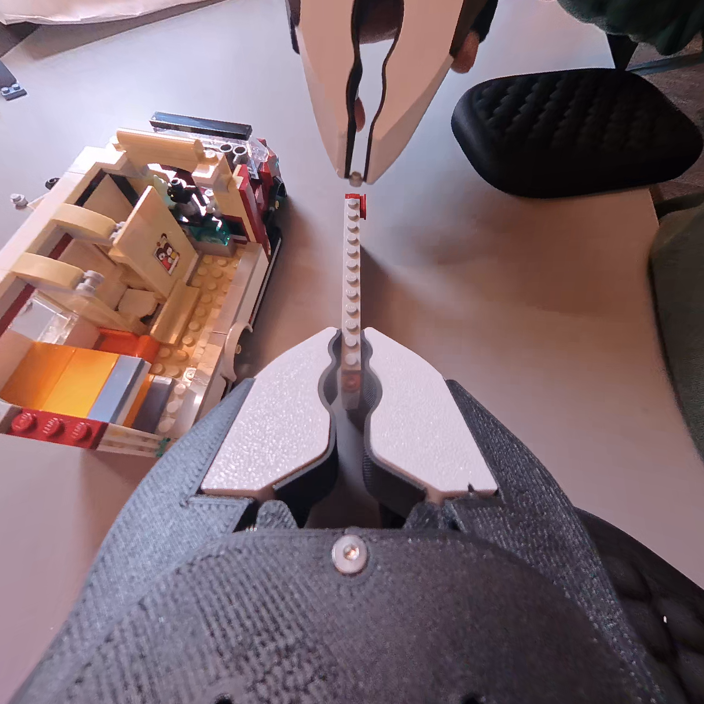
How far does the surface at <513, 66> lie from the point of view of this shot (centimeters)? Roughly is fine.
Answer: 29 cm.
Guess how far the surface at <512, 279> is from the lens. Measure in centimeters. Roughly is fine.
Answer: 19 cm.
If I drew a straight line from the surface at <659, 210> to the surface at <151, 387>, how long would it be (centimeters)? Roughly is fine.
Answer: 35 cm.
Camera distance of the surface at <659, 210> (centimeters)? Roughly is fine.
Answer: 22 cm.
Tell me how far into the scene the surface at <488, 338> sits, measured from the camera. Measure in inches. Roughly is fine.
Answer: 7 in.
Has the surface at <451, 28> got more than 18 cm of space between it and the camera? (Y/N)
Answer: N.
